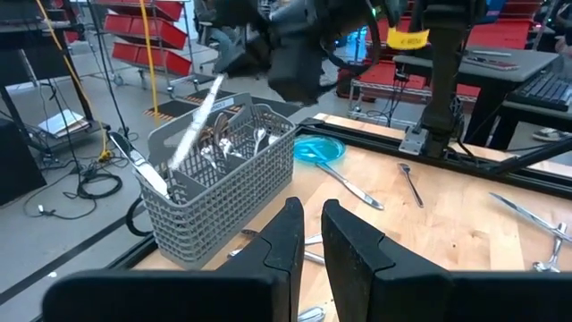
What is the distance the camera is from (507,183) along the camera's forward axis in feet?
2.124

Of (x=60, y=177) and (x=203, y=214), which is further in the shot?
(x=60, y=177)

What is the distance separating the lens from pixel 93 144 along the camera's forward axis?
2.504m

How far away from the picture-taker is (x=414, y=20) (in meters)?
0.498

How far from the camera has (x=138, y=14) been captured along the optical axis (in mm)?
3243

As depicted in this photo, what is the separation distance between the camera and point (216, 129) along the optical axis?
0.495 meters

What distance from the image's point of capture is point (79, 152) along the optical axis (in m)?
2.386

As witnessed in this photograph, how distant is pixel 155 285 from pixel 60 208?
2297mm

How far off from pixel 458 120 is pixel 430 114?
6.6cm

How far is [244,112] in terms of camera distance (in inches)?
22.51

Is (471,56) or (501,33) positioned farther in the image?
(501,33)

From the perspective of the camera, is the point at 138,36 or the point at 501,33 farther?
the point at 138,36

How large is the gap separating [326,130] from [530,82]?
780 mm

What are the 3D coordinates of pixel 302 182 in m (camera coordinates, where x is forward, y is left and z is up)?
(0.652, -0.032, -0.043)

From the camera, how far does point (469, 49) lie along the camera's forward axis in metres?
1.261

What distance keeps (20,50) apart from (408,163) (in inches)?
110.45

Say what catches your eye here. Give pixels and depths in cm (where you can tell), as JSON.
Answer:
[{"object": "single knife", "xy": [195, 131], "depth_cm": 45.3}, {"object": "grey mesh caddy", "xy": [228, 191]}]

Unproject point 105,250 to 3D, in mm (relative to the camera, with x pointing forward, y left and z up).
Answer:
(1532, 974, -465)
